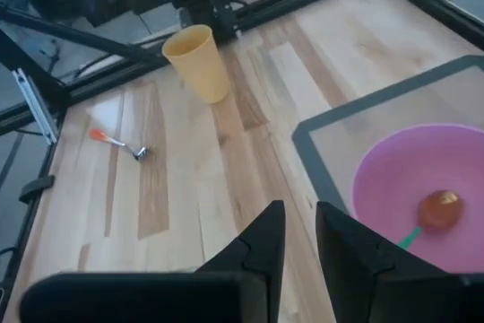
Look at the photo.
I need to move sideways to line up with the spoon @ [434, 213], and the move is 14 cm right.
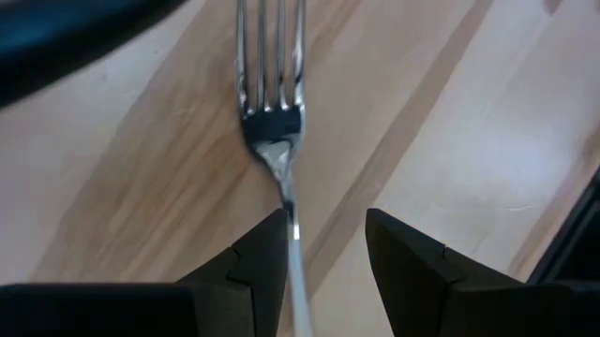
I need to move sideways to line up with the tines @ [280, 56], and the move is 2 cm left.
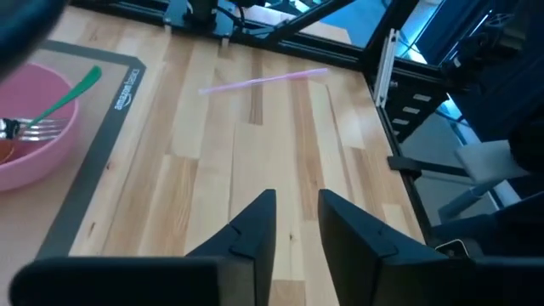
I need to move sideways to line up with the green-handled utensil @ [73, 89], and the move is 22 cm left.
